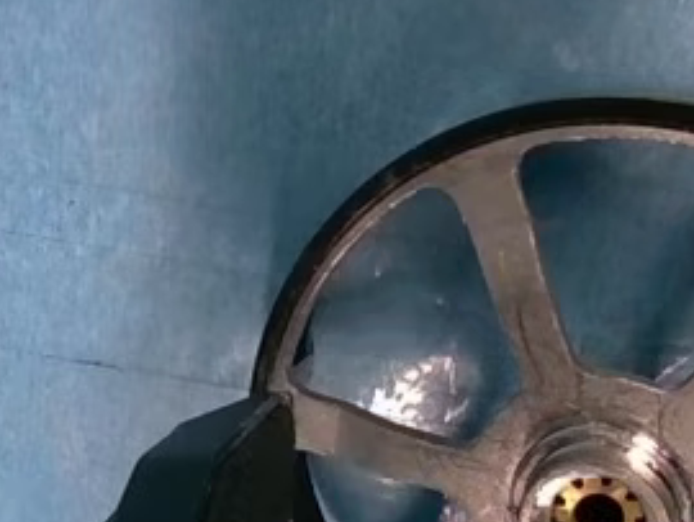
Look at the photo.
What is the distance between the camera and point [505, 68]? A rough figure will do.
About 4 inches.
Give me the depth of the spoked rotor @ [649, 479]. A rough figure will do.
About 4 inches.
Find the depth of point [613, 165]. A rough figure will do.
About 4 inches.
